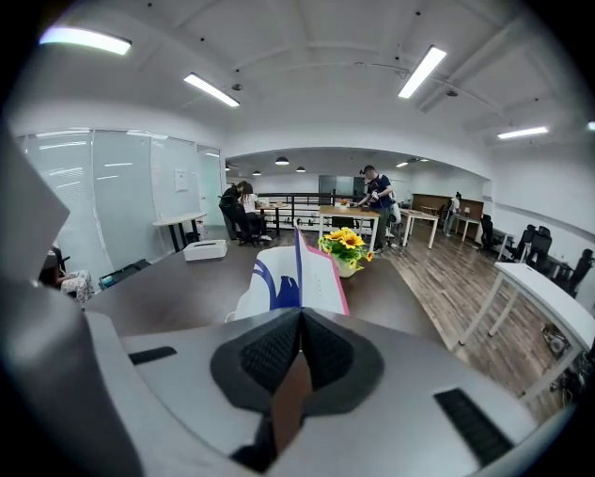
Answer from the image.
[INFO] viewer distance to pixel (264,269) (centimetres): 16.2
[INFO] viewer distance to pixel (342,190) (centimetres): 512.8
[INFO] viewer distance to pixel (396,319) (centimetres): 32.6
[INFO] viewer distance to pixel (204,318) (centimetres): 34.2
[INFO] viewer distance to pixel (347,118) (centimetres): 274.3
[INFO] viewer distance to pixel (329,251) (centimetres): 53.9
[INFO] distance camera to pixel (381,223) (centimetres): 244.2
